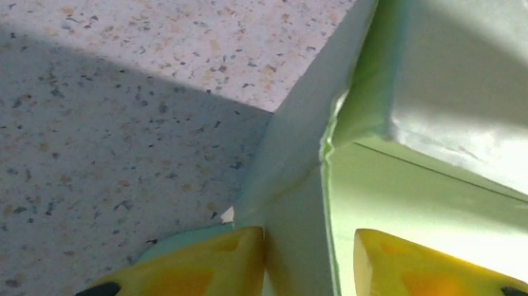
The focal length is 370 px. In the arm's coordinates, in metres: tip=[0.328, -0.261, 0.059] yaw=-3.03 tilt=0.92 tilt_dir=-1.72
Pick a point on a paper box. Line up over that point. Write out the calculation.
Paper box: at (443, 125)
Spot straight below the gripper: (268, 254)
Offset right in the picture ≈ 0.006 m
Offset up in the picture ≈ 0.016 m
Picture right, in the arm's axes = (cos(yaw), sin(yaw)) = (cos(-3.03), sin(-3.03)) = (-0.994, -0.111)
Picture up, in the arm's axes = (-sin(yaw), cos(yaw)) = (0.111, -0.994)
Move = offset right * picture right + offset up * picture up = 0.006 * (-0.994, -0.111) + 0.016 * (0.111, -0.994) = (-0.004, -0.017) m
New position = tip + move = (0.328, -0.261) + (-0.004, -0.017) = (0.324, -0.278) m
Length of the move = sqrt((-0.004)^2 + (-0.017)^2) = 0.017 m
Lined up before the move (within 0.02 m)? 0.017 < 0.02, so yes
